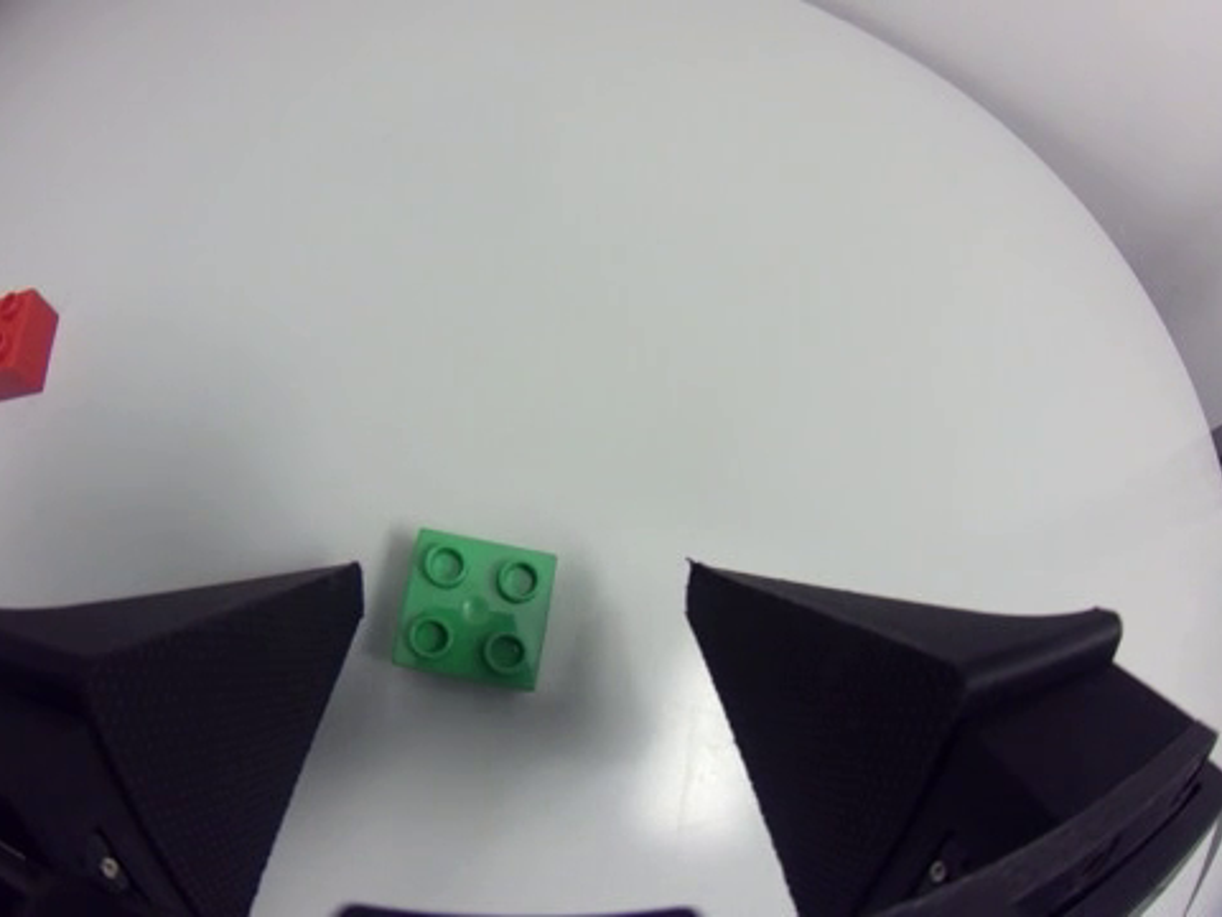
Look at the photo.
Compared to 6.8 cm, is the small green brick at (x=479, y=589) wider? Yes or no?
No
How much distance separates the camera from the small green brick at (x=479, y=589)?
In camera coordinates, the small green brick at (x=479, y=589) has a depth of 12.1 cm.
